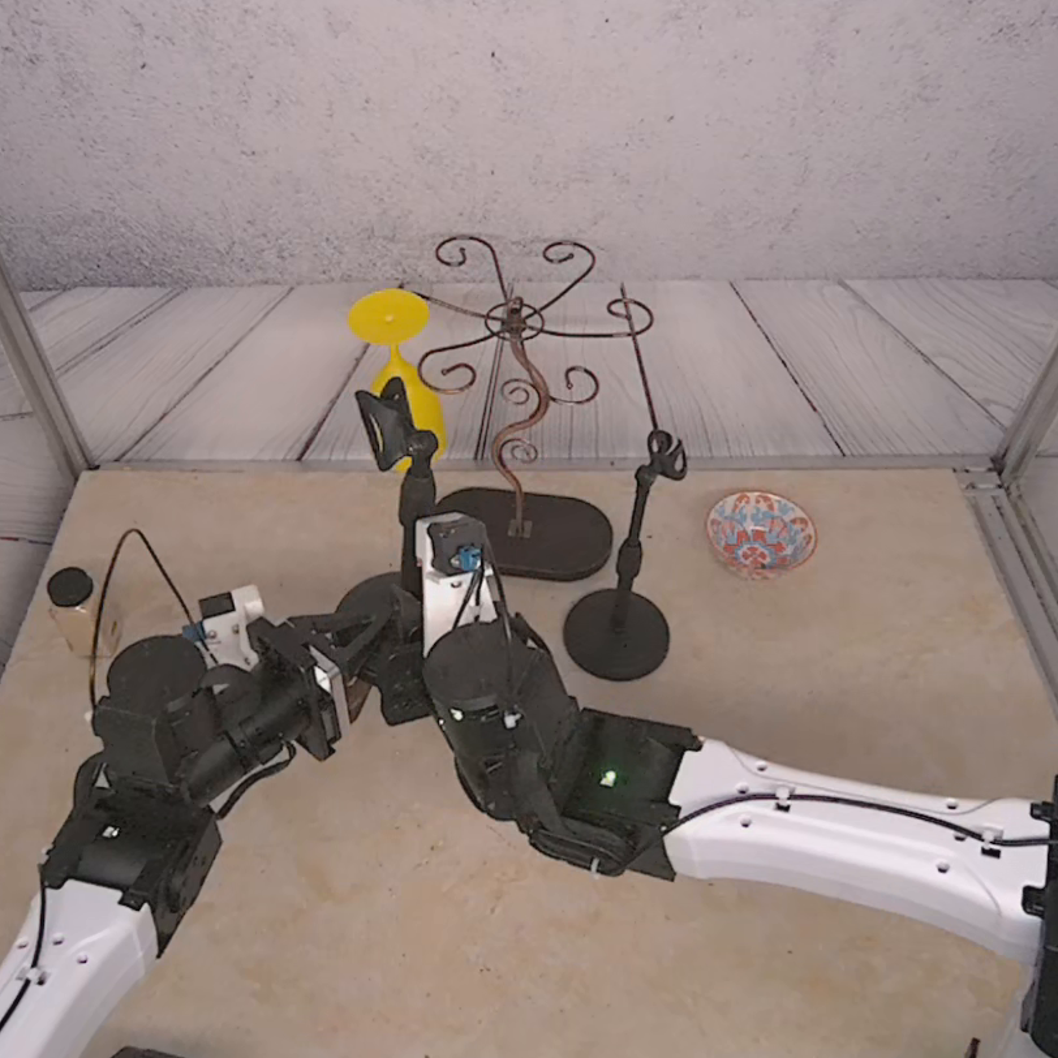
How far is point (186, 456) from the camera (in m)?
1.278
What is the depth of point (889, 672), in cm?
104.3
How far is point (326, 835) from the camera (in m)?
0.933
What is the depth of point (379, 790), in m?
0.962
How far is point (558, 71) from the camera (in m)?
0.915
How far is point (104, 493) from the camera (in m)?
1.230
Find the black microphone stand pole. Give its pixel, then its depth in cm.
(661, 448), 92.4 cm
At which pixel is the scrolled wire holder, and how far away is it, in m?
(519, 325), 0.920 m
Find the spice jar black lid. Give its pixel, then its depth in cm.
(71, 585), 100.1 cm
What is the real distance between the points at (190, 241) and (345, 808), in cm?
61.1
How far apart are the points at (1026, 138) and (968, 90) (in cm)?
8.8
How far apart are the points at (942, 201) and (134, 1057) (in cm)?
105.3
